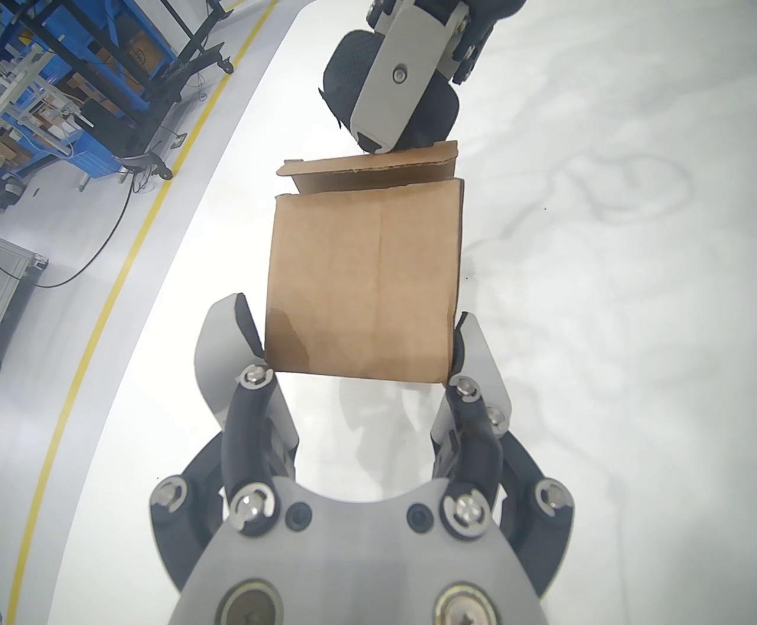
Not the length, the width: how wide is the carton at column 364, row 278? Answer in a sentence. The estimated width of the carton at column 364, row 278 is 8.0 centimeters.
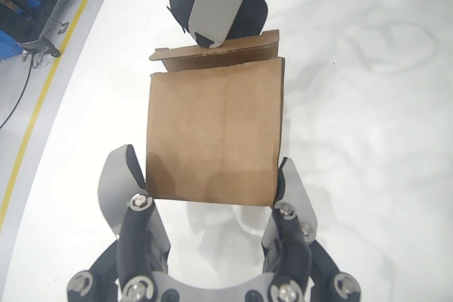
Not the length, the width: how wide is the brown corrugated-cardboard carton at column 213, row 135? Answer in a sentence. The estimated width of the brown corrugated-cardboard carton at column 213, row 135 is 8.2 centimeters.
